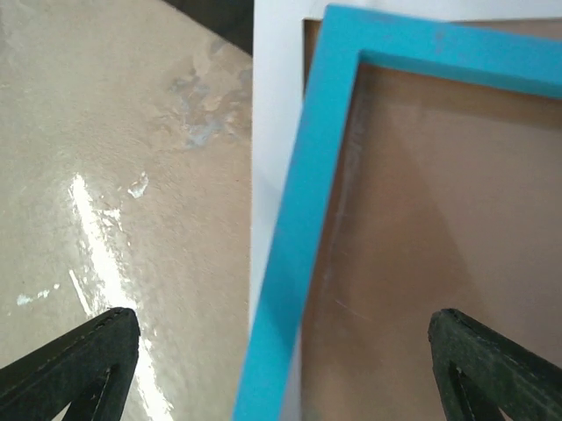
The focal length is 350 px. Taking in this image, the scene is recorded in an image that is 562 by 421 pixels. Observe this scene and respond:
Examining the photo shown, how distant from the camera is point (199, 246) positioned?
0.594 ft

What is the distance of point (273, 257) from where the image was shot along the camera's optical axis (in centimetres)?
15.1

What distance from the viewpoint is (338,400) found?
16.5 cm

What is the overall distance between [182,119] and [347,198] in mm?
100

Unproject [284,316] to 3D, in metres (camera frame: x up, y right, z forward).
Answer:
(-0.046, 0.002, 0.148)

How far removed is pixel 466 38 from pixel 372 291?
0.124 meters

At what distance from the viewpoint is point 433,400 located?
0.527 feet

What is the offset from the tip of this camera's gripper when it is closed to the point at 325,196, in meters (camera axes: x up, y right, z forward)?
(0.039, 0.019, 0.056)

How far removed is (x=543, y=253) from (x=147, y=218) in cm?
20.1

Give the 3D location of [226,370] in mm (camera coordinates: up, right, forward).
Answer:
(-81, -28, 172)

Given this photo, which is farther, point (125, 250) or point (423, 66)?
point (125, 250)

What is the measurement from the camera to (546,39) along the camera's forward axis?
17.8 cm

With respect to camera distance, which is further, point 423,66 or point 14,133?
point 14,133

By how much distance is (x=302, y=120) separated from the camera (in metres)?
0.155

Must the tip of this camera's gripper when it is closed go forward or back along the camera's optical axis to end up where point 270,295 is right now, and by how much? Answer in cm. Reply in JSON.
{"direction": "forward", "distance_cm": 5.3}

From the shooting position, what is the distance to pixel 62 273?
18.5cm

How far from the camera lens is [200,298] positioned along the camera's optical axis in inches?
7.00

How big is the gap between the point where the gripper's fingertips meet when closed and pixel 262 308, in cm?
5.5

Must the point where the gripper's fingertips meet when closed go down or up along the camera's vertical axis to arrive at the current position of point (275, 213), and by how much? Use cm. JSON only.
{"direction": "up", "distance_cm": 3.1}

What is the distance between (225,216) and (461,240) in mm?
120

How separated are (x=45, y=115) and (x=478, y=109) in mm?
240

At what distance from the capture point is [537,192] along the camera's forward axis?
0.554 ft

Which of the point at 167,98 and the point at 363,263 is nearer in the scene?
the point at 363,263

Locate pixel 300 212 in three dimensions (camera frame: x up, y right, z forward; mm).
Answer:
(-2, 9, 152)

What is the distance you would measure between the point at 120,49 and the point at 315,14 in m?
0.114
